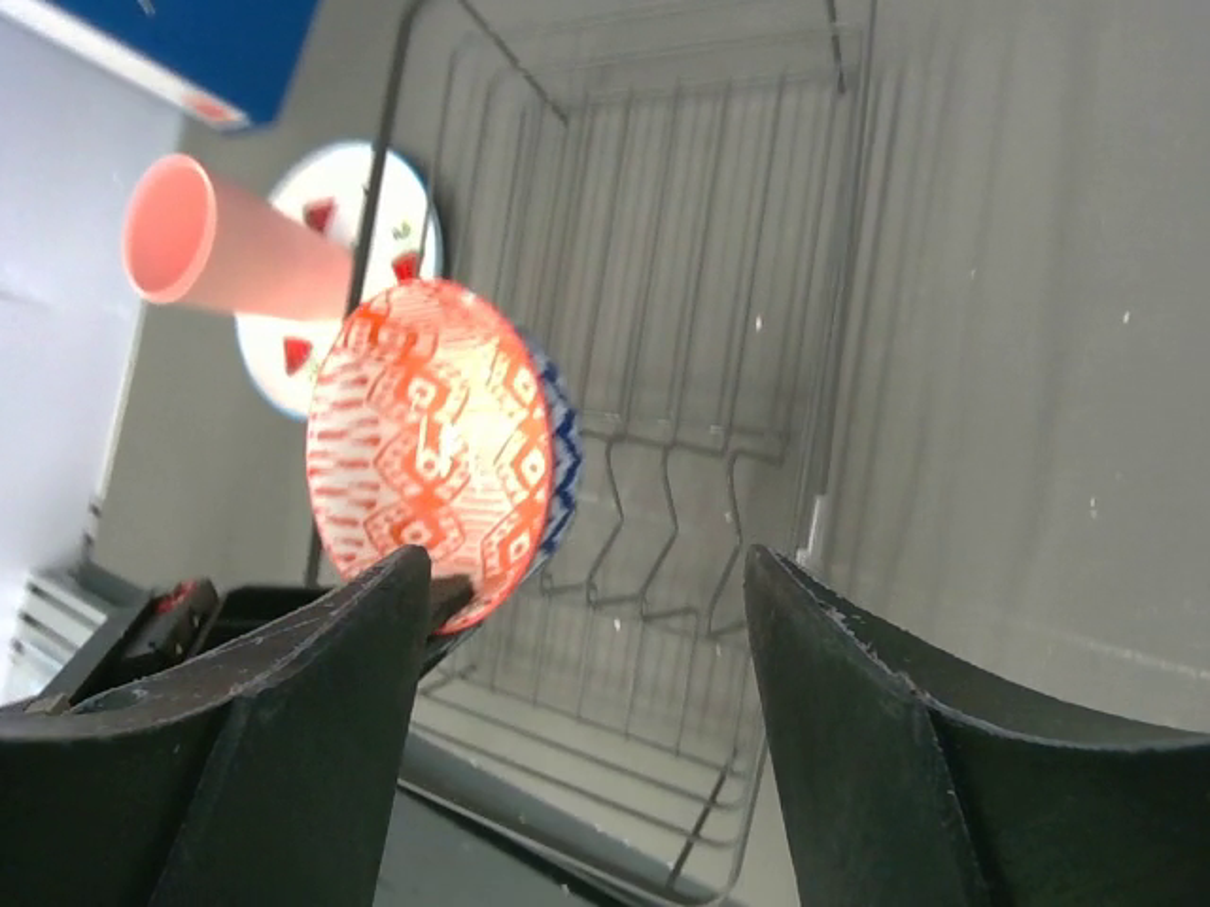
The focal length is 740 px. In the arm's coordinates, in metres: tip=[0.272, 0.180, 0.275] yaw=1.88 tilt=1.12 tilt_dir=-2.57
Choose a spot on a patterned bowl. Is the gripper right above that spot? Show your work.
Patterned bowl: pixel (430, 452)
Where the gripper would land: (834, 579)
Error right in the picture ≈ -0.118 m
Error up in the picture ≈ 0.047 m
Picture right, in the arm's axes = (cos(yaw), sin(yaw)) = (cos(1.88), sin(1.88)) = (-0.304, 0.953)
Picture up, in the arm's axes = (-sin(yaw), cos(yaw)) = (-0.953, -0.304)
Move = error right × picture right + error up × picture up = -0.118 × (-0.304, 0.953) + 0.047 × (-0.953, -0.304) = (-0.009, -0.127) m
Target = tip + move = (0.272, 0.180) + (-0.009, -0.127) = (0.263, 0.053) m
Length of the move = √((-0.009)² + (-0.127)²) = 0.127 m
Lined up (within 0.02 m)? 0.127 ≥ 0.02, so no
